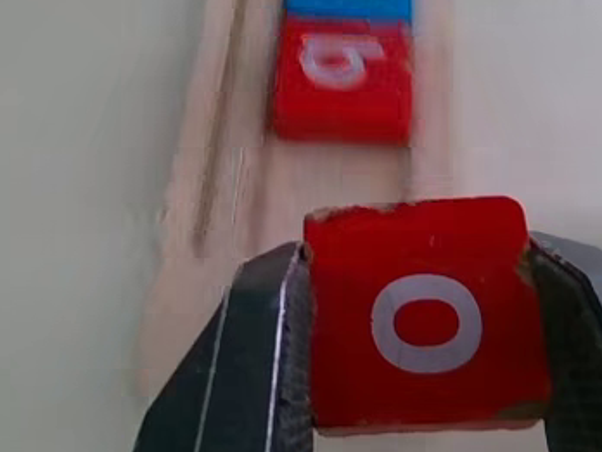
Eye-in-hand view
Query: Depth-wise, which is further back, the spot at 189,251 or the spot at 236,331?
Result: The spot at 189,251.
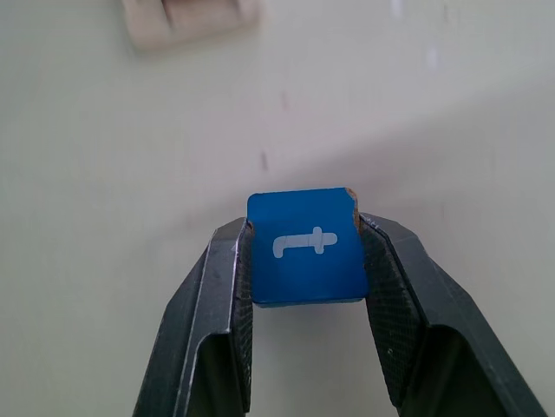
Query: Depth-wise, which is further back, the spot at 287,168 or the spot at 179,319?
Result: The spot at 287,168.
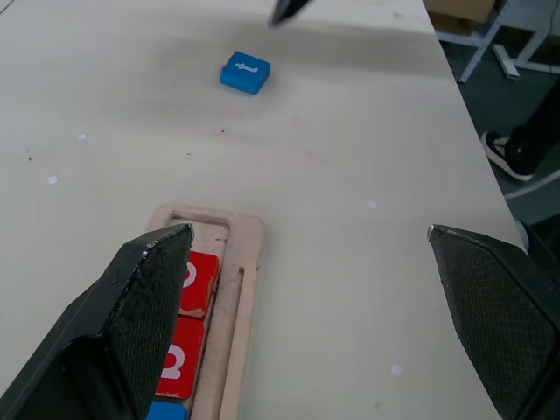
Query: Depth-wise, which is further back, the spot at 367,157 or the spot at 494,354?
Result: The spot at 367,157.
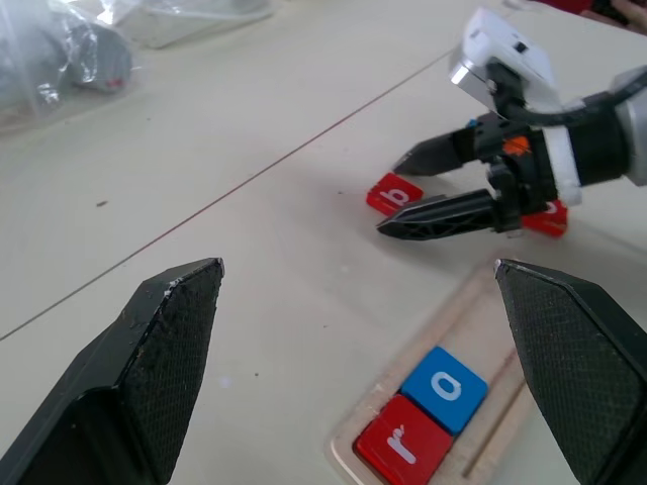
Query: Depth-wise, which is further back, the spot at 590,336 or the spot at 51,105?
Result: The spot at 51,105.
